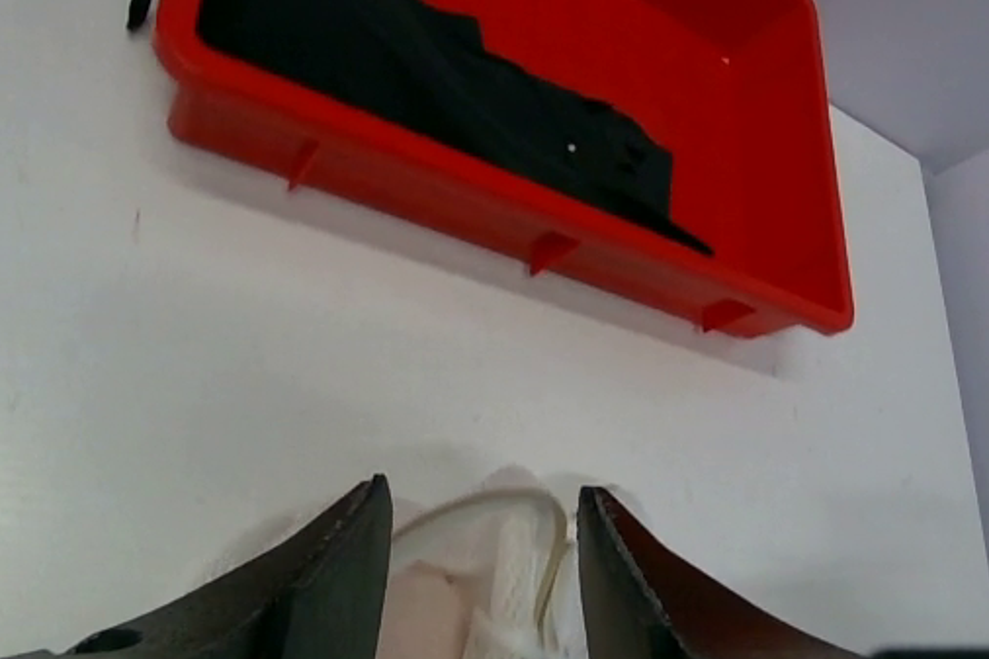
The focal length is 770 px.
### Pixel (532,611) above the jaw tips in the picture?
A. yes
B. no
B

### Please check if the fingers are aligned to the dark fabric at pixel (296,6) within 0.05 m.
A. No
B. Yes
A

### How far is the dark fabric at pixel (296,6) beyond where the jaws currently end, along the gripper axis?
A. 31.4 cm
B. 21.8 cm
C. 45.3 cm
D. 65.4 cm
A

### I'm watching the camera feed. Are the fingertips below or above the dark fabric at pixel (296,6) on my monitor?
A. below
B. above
A

